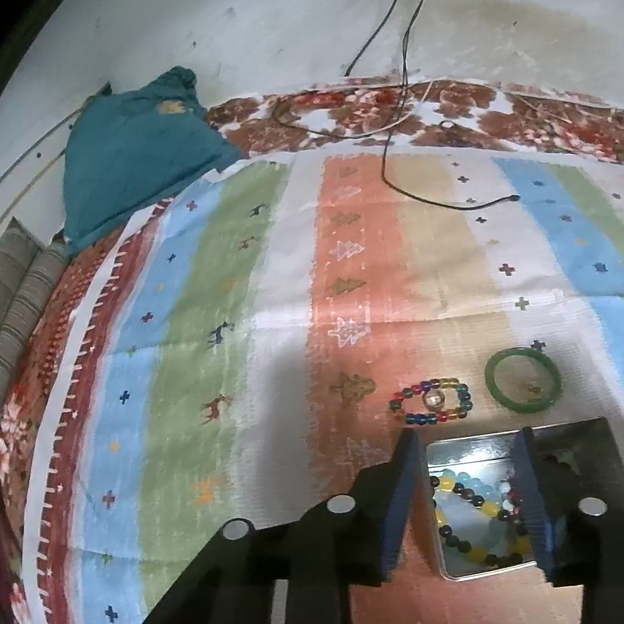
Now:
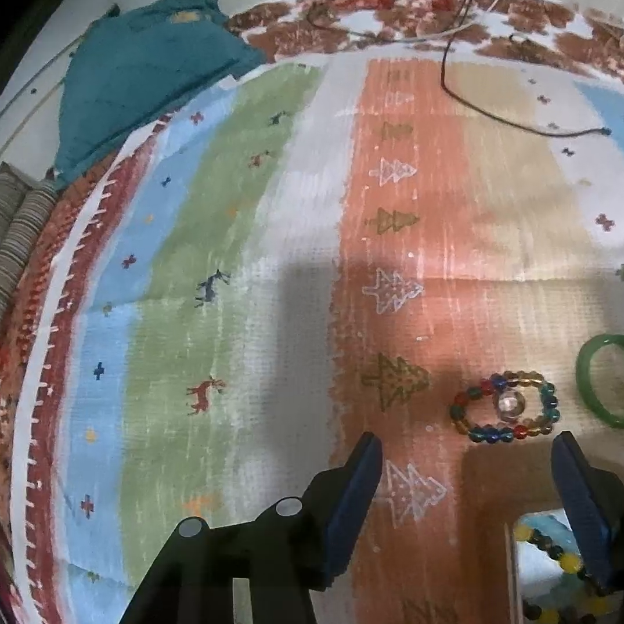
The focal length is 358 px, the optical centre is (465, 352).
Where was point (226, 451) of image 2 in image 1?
[232, 444]
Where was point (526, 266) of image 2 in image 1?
[444, 308]
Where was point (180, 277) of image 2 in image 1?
[192, 329]
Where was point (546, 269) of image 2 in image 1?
[458, 309]
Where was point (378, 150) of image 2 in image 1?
[335, 234]
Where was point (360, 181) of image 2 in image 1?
[323, 259]
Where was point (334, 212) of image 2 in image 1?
[306, 281]
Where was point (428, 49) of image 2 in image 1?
[372, 144]
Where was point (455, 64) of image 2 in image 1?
[393, 156]
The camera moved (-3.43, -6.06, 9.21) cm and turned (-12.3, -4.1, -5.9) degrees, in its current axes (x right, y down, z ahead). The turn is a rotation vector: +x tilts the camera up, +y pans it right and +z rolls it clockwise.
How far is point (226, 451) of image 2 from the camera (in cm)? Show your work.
Match in image 1: (232, 444)
Lens distortion: too large to triangulate
Estimated depth ~ 18.0 cm
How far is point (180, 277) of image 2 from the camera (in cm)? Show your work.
Match in image 1: (192, 329)
Lens distortion: too large to triangulate
Estimated depth ~ 21.6 cm
